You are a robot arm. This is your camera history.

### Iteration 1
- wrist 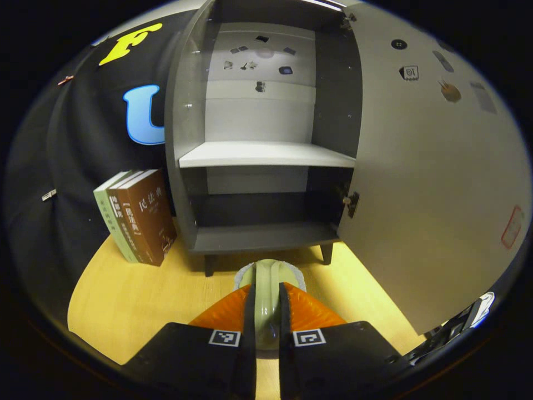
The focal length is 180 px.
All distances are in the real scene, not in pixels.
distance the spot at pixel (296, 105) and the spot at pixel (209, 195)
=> Best guess: 18.0 inches.
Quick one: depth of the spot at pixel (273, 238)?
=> Maybe 15.1 inches.
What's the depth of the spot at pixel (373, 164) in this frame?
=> It's about 10.8 inches away.
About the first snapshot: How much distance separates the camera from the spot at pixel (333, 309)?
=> Depth: 12.8 inches.
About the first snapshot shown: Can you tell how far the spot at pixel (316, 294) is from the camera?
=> Maybe 14.6 inches.

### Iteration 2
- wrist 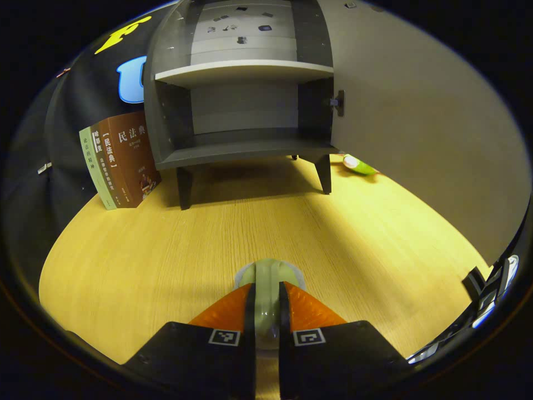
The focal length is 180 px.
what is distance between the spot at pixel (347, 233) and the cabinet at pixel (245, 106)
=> Best guess: 19.8 inches.
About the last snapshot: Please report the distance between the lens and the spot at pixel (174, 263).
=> It's about 9.5 inches away.

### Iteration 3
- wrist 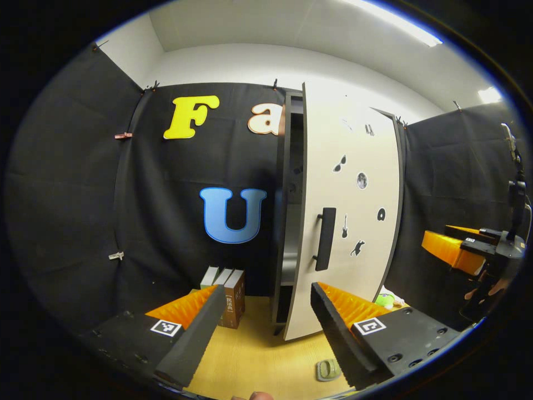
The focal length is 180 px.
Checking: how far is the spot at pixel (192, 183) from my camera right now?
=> That's 31.9 inches.
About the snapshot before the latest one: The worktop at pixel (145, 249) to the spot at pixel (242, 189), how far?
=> Roughly 10.9 inches in a straight line.
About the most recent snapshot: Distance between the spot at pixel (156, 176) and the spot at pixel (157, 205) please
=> Best guess: 6.4 inches.
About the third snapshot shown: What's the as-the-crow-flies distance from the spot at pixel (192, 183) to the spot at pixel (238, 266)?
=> I get 21.6 inches.
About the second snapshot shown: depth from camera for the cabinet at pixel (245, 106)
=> 19.3 inches.
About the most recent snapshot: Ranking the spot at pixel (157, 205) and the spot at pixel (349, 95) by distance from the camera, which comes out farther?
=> The spot at pixel (349, 95) sits farther back.
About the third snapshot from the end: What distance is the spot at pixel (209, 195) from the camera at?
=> 22.7 inches, roughly.
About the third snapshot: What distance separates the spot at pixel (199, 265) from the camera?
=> About 32.9 inches from the camera.
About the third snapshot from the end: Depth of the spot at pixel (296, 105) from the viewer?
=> The camera is 20.2 inches from the spot at pixel (296, 105).
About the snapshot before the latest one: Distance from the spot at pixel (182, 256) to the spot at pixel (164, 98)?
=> Roughly 14.1 inches.
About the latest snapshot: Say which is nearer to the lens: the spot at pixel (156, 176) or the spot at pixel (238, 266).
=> The spot at pixel (156, 176) is closer.
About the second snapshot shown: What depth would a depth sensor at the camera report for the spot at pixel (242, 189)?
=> About 17.3 inches from the camera.
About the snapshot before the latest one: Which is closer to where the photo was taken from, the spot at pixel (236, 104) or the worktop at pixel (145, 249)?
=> I'd say the worktop at pixel (145, 249).
